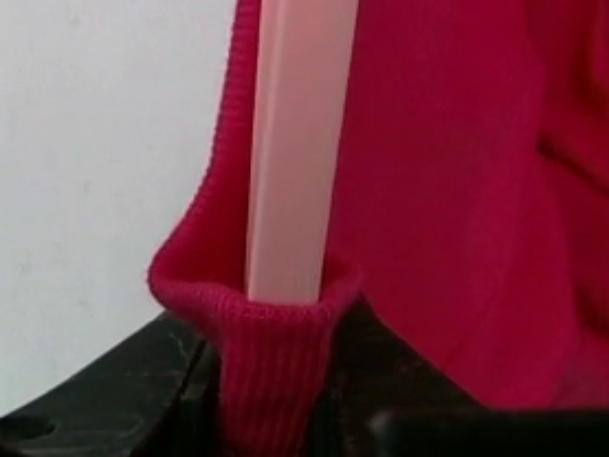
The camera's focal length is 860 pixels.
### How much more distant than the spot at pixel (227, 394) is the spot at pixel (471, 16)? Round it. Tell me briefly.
16 centimetres farther.

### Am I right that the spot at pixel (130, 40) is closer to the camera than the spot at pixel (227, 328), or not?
no

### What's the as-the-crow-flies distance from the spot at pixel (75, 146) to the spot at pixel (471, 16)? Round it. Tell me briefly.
It comes to 19 centimetres.

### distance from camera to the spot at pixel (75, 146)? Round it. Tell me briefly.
Its depth is about 36 centimetres.

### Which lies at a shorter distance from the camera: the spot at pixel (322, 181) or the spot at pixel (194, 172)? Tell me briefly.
That would be the spot at pixel (322, 181).

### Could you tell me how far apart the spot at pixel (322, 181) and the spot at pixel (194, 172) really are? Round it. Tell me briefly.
Just about 26 centimetres.

